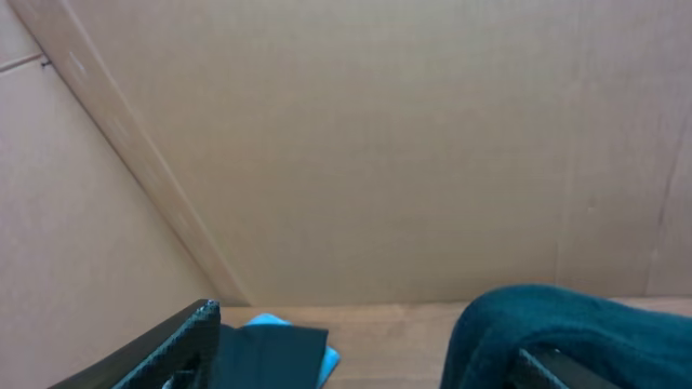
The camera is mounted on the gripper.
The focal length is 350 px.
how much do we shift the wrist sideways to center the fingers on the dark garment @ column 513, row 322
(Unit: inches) 1.5 in right.
